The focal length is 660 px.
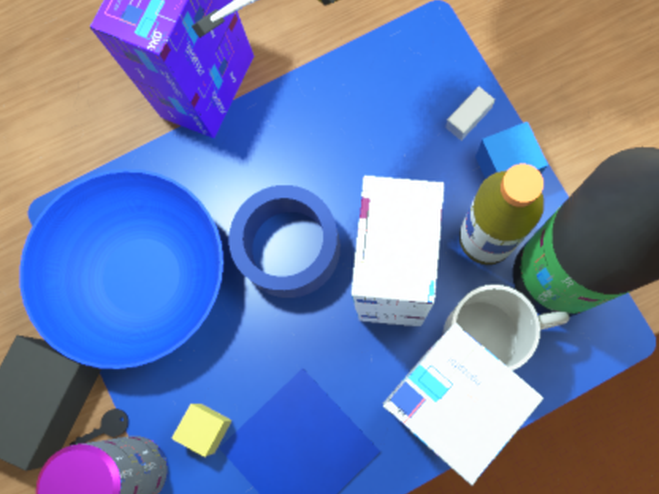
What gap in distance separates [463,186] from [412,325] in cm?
15.4

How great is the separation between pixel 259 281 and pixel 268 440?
0.15 meters

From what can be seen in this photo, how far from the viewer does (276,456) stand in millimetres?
626

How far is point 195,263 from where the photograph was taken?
26.29 inches

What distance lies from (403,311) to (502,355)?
145mm

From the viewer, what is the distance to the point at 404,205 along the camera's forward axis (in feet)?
1.64

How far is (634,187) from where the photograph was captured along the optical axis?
0.39m

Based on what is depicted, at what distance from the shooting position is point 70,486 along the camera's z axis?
0.52m

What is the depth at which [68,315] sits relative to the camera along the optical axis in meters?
0.65

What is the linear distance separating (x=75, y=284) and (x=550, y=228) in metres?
0.46

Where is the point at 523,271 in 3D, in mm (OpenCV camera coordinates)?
(180, 23, 600)

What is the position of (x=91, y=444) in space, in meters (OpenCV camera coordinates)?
(-0.190, 0.158, 0.535)

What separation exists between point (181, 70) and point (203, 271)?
0.19 m

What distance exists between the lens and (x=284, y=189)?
2.090ft

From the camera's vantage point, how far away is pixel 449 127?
2.232 ft

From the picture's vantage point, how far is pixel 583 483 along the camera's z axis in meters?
1.30

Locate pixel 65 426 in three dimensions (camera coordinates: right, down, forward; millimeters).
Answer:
(-248, 170, 634)
